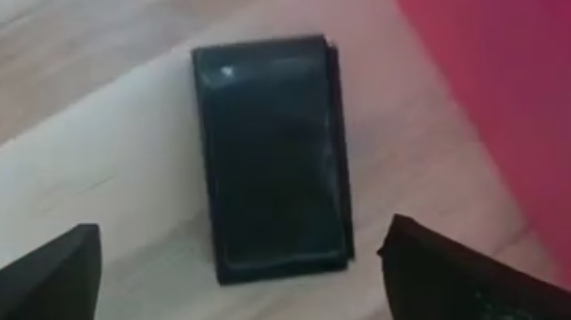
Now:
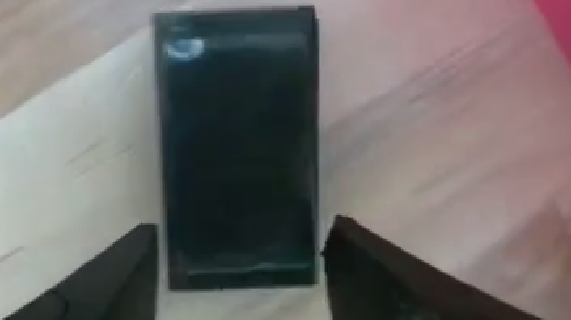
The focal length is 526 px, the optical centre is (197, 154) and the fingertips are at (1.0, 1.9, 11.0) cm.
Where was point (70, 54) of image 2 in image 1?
[50, 99]
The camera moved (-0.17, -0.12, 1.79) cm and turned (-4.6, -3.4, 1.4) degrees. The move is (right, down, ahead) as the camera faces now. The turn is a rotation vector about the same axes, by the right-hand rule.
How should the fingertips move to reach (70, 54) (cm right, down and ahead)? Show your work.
Match in image 1: (50, 99)
Lens distortion: small
Without the rotation = (50, 99) rotated by (4.6, 3.4, -1.4) degrees = (80, 60)
Disparity in x = 80 - 70 = 10 px
Pixels from centre = 80 - 197 = -117 px
Depth = (focal length · move right - pixels from centre · move ahead) / disparity = (526 · (-0.17) - (-117) · 1.79) / 10 = (-89.42 - (-209.43)) / 10 = 120.01 / 10 = 12.0 cm
Right of the camera = (x - centre x) · depth / focal length = (70 - 197) · 12.0 / 526 = -2.9 cm
Down from the camera = (y - centre y) · depth / focal length = (54 - 154) · 12.0 / 526 = -2.3 cm
Offset = (right, down, depth) - fingertips = (-2.9, -2.3, 12.0) - (1.0, 1.9, 11.0) = (-3.9, -4.2, 1.0) cm
Is that point where the fingertips would close? no
